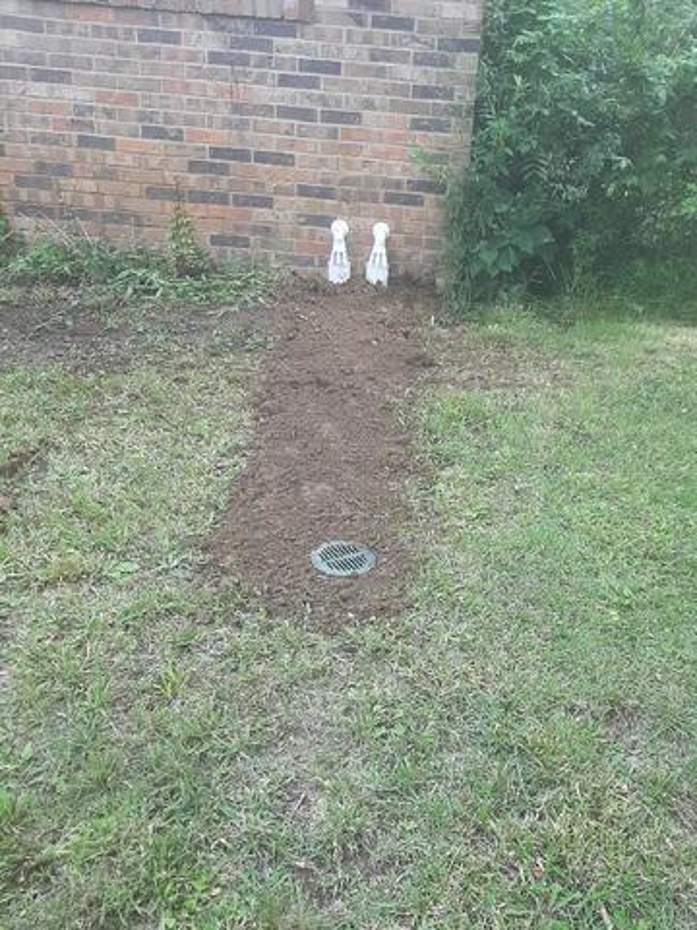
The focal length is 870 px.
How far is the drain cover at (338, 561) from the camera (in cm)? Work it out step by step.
Endpoints: (310, 558), (375, 558)
Physical size ≈ 20.3 cm
Size in the image = 375 − 310 = 65 px
Distance from the camera = focal length × physical size ÷ size in the image = 870 × 20.3 ÷ 65 = 271.7 cm
